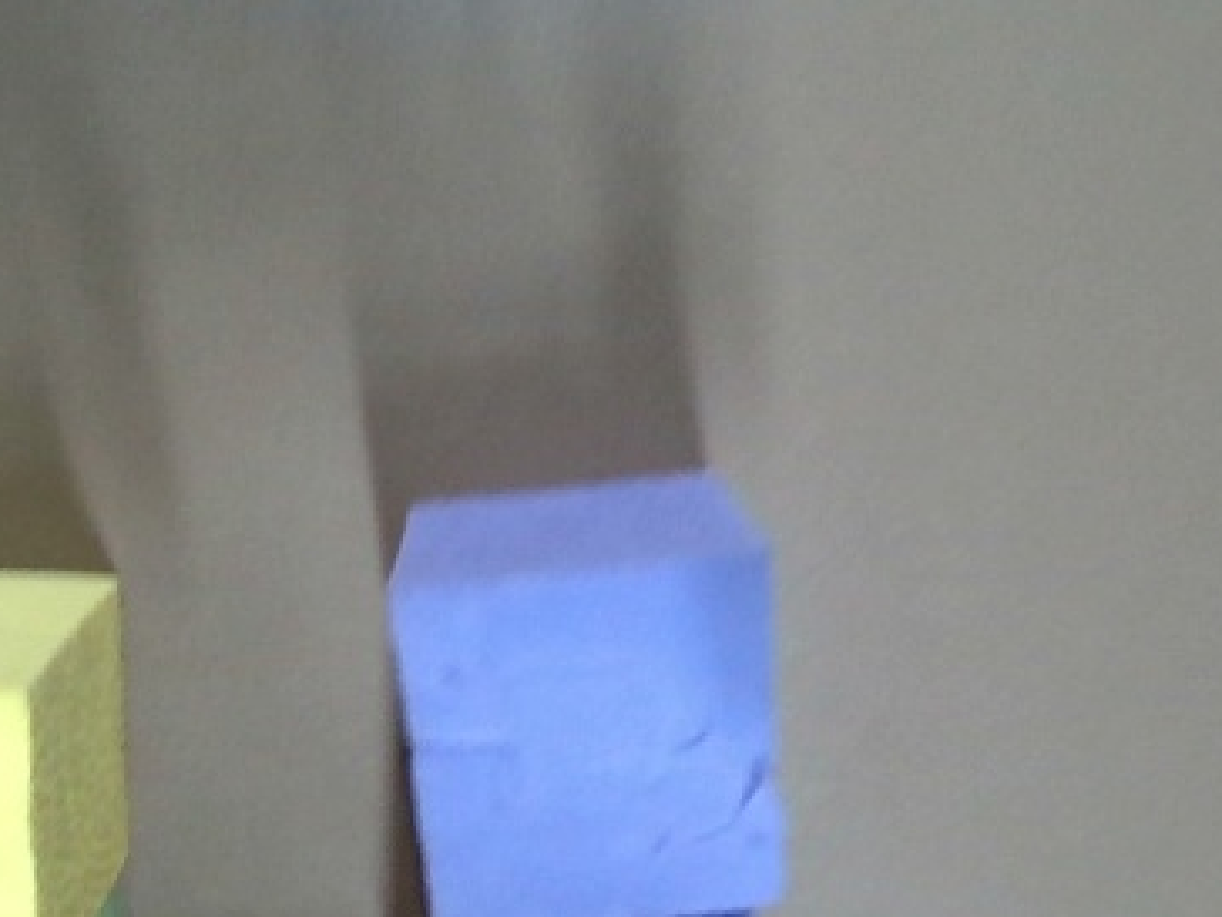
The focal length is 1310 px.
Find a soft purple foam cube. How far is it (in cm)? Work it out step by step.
Position in the image: (589, 660)
Endpoints: (408, 728), (775, 686)
Size in the image = √((775 − 408)² + (728 − 686)²) = 369 px
Real size ≈ 5.6 cm
Depth = focal length × real size ÷ size in the image = 1310 × 5.6 ÷ 369 = 19.9 cm
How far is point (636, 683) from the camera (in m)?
0.197
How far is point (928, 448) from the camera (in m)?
0.256
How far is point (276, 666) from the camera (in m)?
0.256
